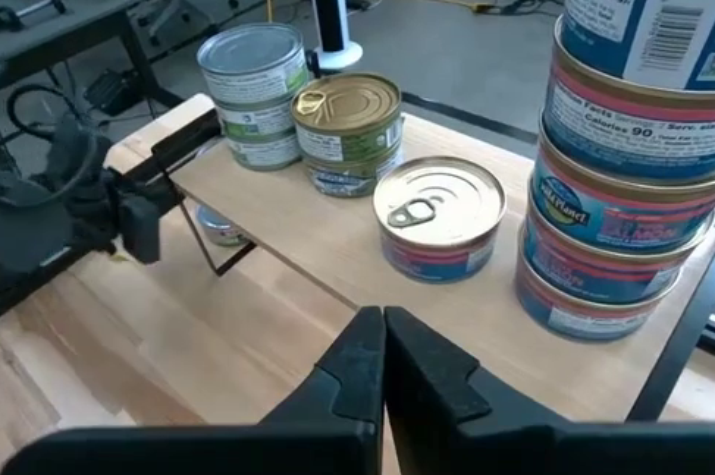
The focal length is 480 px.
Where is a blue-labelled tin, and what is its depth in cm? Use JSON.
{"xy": [621, 214], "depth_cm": 20.1}
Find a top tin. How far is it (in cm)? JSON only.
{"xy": [439, 200], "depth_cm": 31.9}
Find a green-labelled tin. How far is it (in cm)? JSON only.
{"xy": [344, 106], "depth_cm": 36.3}
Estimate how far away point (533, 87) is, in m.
2.265
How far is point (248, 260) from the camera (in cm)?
55.6
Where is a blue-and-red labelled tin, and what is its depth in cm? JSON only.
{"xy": [645, 132], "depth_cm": 16.6}
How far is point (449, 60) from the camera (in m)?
2.546
